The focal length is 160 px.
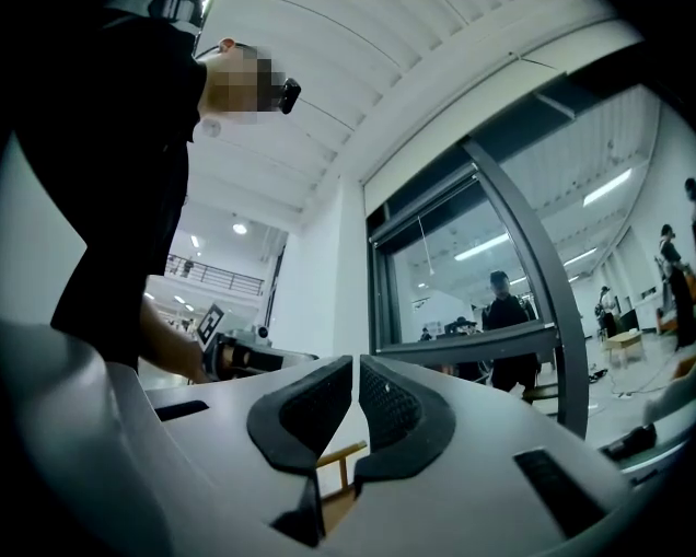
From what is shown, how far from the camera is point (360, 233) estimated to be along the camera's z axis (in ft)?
4.251

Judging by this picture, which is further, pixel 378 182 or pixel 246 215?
pixel 246 215

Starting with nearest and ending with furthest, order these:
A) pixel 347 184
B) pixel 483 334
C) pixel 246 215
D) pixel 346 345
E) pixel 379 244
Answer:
pixel 483 334 → pixel 346 345 → pixel 379 244 → pixel 347 184 → pixel 246 215

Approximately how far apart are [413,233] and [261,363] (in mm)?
1059

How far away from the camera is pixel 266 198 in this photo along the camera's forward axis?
6.832ft

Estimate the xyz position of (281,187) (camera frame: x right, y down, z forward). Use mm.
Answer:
(-873, -1187, 1939)

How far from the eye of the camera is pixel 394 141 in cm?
110.8

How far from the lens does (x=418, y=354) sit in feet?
2.178

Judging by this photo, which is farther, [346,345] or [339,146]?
[339,146]

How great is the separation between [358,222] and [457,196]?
0.779 metres

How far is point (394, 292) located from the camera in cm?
108.4

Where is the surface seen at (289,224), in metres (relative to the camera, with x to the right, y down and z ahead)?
(-0.793, -0.722, 2.122)

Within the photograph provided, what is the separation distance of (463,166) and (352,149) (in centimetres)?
104.4

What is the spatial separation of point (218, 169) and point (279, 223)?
109.4 centimetres

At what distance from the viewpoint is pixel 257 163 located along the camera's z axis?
5.236 feet

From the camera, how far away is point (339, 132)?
1.347 meters

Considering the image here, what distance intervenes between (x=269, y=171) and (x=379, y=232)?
1.646 m

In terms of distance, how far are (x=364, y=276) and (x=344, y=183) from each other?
0.939 metres

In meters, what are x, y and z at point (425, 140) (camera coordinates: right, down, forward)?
(0.495, -0.898, 0.829)

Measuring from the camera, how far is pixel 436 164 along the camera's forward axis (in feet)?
2.637

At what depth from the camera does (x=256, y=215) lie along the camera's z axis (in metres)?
1.968

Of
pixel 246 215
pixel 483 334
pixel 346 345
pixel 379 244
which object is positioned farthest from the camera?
pixel 246 215
